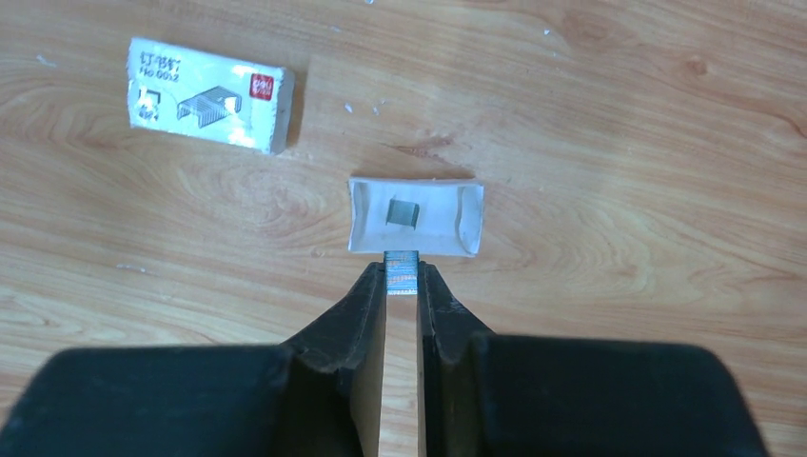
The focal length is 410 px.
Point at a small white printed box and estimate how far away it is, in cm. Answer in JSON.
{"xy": [206, 95], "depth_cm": 14.4}
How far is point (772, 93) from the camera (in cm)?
16.6
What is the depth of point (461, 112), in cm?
16.6
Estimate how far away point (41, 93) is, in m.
0.159
